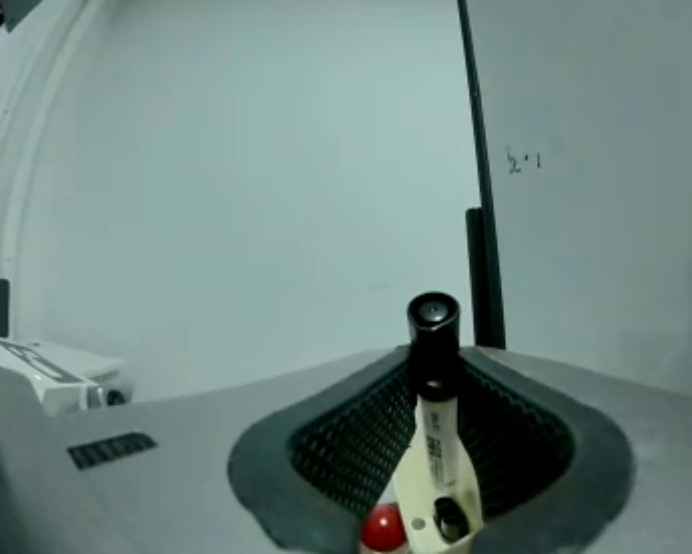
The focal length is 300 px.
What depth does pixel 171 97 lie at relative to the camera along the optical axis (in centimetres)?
146.1

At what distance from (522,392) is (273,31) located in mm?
2022

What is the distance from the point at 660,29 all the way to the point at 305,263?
4.625ft

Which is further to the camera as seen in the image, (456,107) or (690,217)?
(456,107)

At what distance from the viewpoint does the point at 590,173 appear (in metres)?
0.125

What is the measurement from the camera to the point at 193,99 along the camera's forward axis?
145.2cm

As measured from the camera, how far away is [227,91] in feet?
4.723

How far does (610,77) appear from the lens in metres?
0.093

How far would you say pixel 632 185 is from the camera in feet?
0.322

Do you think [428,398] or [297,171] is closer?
[428,398]

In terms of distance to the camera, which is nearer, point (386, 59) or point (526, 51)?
point (526, 51)

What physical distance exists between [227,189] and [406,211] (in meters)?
0.868

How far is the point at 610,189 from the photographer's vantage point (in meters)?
0.113

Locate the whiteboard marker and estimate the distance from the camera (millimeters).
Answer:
(434, 426), 124 millimeters

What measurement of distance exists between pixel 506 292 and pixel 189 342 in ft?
5.079

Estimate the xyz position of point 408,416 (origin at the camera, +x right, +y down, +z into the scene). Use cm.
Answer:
(2.1, 5.3, 11.4)

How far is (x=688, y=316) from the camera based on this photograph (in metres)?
0.079

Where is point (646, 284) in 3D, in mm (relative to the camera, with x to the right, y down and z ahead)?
(135, 13, 100)
